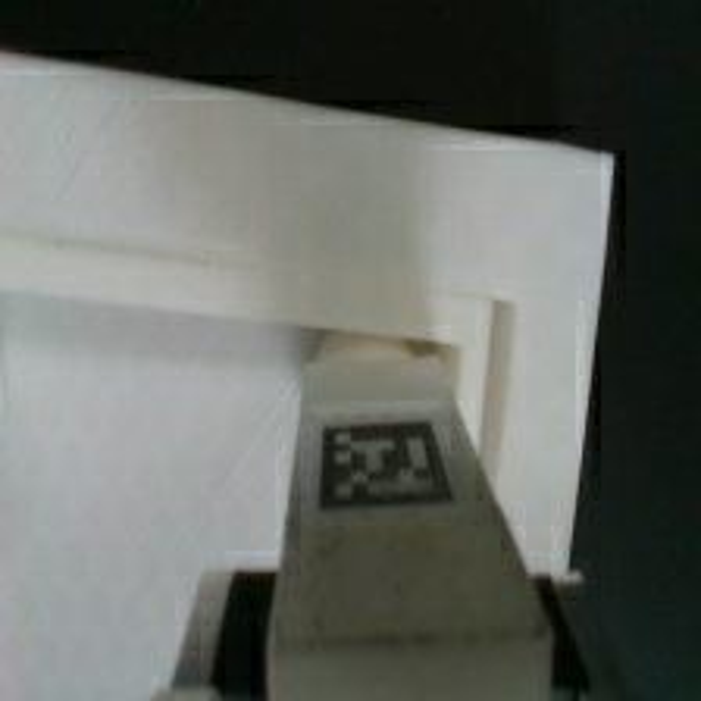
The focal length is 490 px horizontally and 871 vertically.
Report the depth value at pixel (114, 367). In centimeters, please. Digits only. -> 13.4
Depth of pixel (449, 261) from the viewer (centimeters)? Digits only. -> 11.0
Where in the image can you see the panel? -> (158, 345)
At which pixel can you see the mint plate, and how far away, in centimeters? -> mint plate not found
